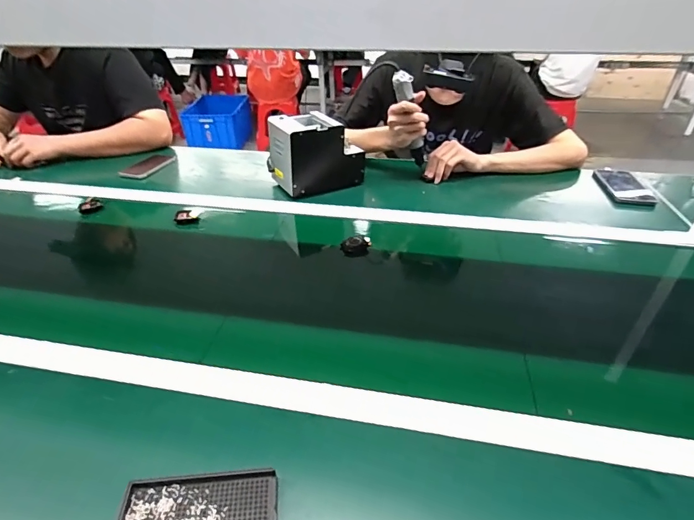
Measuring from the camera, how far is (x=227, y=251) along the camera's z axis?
4.848 ft

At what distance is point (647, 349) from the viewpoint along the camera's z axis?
876 millimetres

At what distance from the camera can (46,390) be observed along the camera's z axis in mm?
483

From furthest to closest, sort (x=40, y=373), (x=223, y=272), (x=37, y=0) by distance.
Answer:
(x=223, y=272), (x=37, y=0), (x=40, y=373)

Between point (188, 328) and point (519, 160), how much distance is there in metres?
0.840

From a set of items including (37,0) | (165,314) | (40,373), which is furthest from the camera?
(37,0)

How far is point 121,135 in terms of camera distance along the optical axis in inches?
41.62

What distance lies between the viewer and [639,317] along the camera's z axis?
897 millimetres

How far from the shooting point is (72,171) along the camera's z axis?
1.029 metres

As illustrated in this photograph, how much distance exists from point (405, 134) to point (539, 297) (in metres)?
0.590

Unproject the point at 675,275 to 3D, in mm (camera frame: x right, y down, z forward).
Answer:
(620, 29, 799)

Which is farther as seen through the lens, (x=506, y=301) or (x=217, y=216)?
(x=506, y=301)

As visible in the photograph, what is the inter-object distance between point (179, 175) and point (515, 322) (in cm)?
106.8

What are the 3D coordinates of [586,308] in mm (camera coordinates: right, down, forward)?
(586, 118, 1028)

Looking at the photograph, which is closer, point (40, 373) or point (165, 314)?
point (40, 373)

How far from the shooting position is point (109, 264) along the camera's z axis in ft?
4.267

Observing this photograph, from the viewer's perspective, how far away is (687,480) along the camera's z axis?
1.350ft

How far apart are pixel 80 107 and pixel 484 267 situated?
50.16 inches

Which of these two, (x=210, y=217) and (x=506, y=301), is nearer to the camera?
(x=210, y=217)

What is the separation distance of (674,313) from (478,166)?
484mm

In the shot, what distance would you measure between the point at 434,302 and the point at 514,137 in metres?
0.556

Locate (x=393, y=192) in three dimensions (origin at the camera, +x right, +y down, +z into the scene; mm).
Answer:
(105, -156, 944)

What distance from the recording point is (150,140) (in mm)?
1076
